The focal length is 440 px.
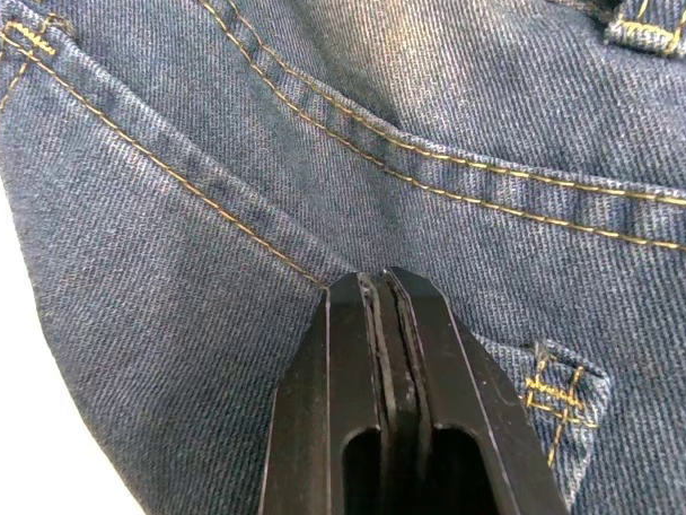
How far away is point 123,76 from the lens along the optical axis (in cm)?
10.3

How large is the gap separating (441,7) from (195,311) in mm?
87

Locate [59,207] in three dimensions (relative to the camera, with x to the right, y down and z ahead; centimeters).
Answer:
(-6.1, -1.1, 9.3)

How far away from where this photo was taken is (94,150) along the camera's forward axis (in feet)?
0.313

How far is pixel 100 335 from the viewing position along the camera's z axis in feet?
0.283

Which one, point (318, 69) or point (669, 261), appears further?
point (318, 69)

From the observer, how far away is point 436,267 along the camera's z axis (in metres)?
0.096

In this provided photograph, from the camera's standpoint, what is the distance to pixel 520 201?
0.089 metres

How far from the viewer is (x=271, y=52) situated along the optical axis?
115 millimetres

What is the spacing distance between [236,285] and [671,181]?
86mm

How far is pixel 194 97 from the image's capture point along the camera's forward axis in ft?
0.348

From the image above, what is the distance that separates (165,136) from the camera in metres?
0.098

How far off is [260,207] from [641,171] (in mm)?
77

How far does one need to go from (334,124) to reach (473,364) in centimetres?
7.1

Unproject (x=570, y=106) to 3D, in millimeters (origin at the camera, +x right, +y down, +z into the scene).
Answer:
(47, -31, 88)

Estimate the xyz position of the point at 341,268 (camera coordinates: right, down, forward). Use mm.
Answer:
(0, 2, 98)

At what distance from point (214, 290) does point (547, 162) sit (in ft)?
0.241

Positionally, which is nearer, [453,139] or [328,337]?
[328,337]

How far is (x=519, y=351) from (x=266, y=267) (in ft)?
0.180

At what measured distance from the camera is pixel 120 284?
3.51 inches
